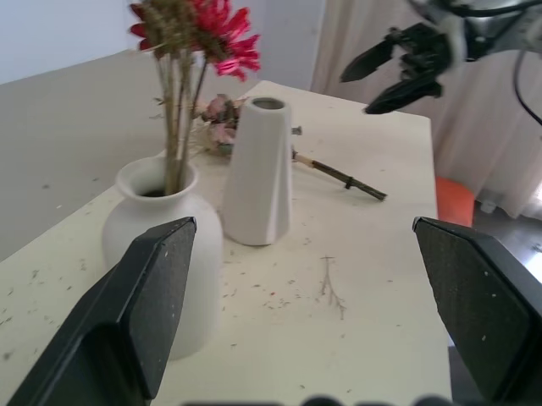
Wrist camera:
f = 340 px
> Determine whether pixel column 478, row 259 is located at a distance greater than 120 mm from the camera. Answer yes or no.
no
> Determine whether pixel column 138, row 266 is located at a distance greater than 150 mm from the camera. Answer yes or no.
no
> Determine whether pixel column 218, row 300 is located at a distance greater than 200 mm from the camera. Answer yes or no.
yes
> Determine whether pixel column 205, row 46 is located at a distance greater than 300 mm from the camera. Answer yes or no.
no
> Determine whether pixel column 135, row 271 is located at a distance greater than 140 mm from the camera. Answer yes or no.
no
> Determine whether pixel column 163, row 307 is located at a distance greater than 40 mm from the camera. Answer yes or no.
yes
